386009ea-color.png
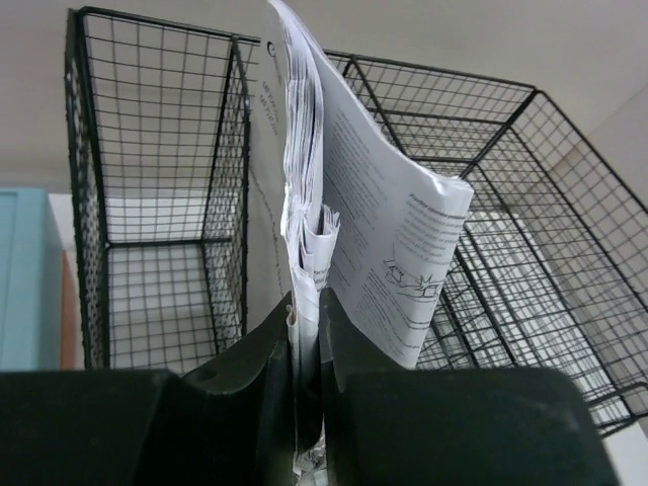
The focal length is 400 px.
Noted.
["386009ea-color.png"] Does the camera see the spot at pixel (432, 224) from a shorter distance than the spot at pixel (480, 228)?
Yep.
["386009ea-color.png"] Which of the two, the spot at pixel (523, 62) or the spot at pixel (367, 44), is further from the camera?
spot at pixel (523, 62)
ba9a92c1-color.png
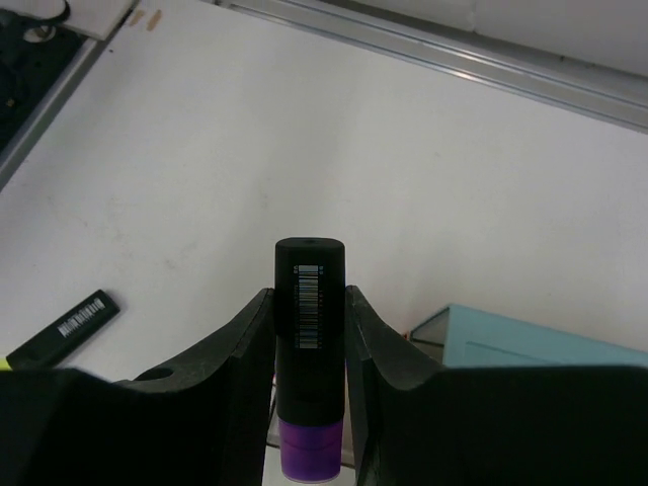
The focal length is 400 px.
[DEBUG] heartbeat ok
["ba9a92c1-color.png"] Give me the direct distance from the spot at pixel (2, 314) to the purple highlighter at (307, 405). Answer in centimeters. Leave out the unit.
28.3
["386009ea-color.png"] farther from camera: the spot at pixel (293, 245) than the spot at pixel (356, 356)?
Yep.
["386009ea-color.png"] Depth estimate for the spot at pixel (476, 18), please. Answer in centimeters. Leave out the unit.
38.6
